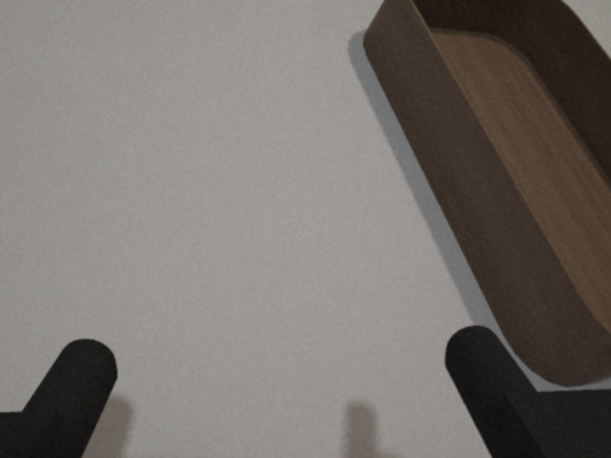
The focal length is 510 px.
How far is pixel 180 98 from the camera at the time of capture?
9.30 inches

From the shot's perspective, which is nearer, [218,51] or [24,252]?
[24,252]

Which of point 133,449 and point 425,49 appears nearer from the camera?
point 133,449

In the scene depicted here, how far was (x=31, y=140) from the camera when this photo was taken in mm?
197

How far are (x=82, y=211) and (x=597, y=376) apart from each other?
0.729 ft

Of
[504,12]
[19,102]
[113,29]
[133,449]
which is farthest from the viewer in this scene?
[504,12]

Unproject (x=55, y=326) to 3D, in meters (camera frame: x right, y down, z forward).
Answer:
(-0.083, 0.032, 0.167)

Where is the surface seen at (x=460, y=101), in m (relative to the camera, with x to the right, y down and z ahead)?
(0.075, -0.062, 0.245)

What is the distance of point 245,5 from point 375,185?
132mm

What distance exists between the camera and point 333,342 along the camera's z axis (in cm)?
20.3

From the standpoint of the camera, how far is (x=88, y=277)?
0.18m

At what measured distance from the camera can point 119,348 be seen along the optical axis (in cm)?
17.2

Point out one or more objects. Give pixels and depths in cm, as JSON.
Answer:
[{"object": "tray", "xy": [547, 144], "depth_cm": 32.6}]

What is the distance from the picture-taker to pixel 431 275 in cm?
23.9

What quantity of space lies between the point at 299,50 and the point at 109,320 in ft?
0.61

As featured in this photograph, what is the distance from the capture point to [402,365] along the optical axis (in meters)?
0.21

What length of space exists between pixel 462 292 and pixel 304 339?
8.7cm

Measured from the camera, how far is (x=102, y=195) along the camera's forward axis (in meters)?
0.20
